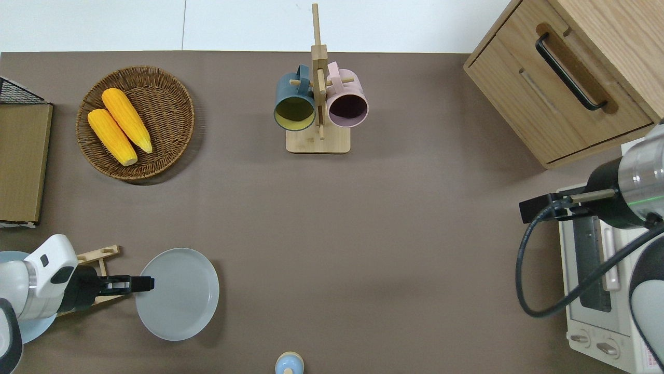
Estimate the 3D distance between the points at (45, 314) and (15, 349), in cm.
8.9
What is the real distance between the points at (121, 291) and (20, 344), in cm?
18.6
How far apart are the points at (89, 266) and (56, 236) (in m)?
0.083
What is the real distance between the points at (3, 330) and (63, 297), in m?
0.115
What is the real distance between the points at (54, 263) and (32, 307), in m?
0.066
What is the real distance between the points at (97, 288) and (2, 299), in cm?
13.4
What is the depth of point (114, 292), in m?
0.635
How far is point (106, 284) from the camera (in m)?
0.608
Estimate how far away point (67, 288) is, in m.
0.561
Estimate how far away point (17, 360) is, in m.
0.456
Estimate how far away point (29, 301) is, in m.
0.506
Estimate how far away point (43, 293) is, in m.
0.518
